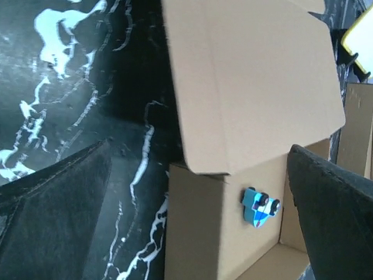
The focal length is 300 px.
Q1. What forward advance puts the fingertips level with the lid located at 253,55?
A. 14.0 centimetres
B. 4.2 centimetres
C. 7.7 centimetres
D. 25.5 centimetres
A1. A

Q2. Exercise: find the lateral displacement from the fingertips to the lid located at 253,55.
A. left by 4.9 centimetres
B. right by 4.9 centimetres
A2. B

